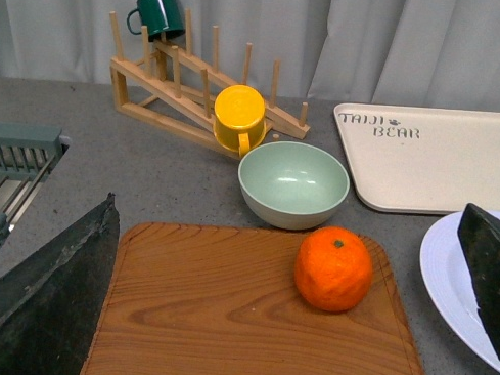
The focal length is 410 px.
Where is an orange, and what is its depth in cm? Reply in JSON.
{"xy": [333, 269], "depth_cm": 36.7}
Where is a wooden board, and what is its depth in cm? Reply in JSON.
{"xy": [208, 298], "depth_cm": 40.8}
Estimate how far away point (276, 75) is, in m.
0.658
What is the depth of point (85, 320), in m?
0.083
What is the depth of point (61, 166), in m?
0.587
